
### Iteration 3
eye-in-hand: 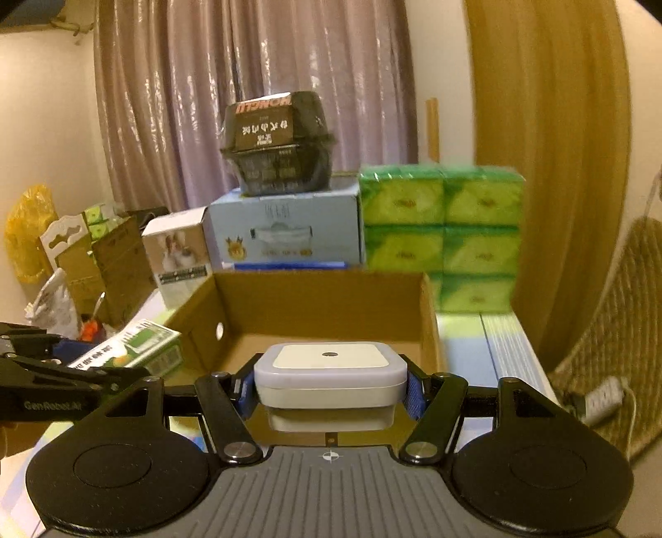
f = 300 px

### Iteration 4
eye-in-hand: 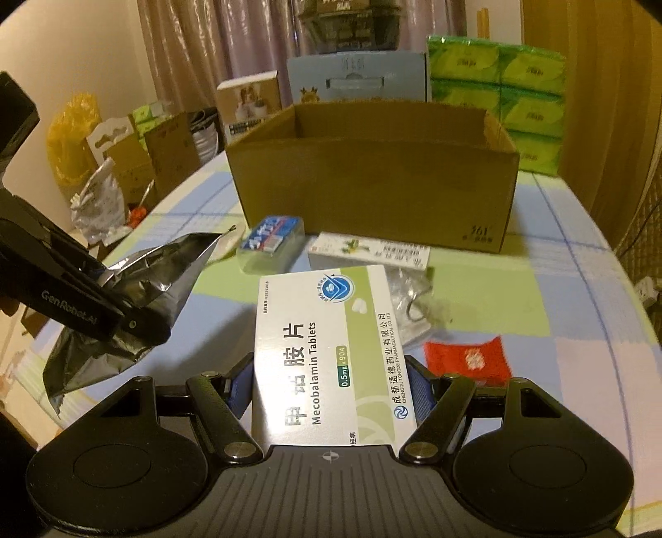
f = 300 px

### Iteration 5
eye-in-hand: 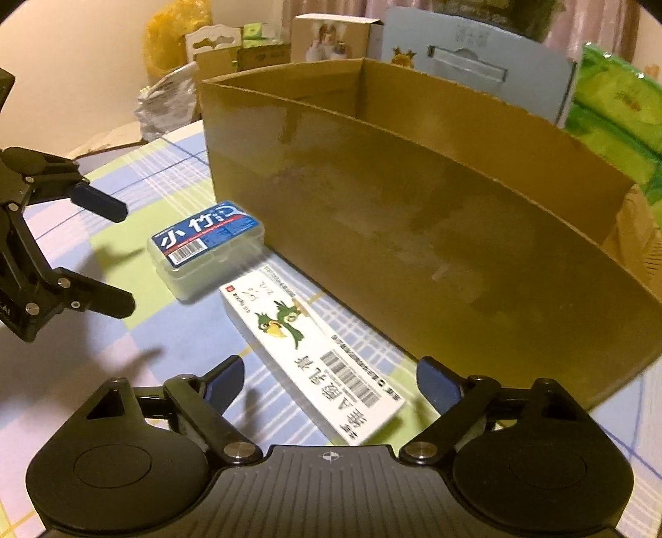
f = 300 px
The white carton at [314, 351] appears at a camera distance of 164 mm.
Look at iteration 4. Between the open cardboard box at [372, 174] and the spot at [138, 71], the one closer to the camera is the open cardboard box at [372, 174].
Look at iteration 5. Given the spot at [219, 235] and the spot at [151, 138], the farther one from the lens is the spot at [151, 138].
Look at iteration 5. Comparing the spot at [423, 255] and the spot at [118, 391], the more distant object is the spot at [423, 255].
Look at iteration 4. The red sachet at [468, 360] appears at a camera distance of 213 mm.
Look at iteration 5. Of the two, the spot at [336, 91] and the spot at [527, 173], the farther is the spot at [336, 91].
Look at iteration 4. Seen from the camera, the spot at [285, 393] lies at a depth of 118 mm.
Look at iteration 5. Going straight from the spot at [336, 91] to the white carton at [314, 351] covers 289 mm.
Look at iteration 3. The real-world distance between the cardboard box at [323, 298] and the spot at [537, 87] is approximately 662 mm.
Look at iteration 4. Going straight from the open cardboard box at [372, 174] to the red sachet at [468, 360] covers 209 mm.
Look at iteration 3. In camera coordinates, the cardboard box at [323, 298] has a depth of 462 mm.
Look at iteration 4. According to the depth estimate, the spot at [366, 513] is 41 mm from the camera.
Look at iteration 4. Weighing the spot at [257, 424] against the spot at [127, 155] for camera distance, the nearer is the spot at [257, 424].
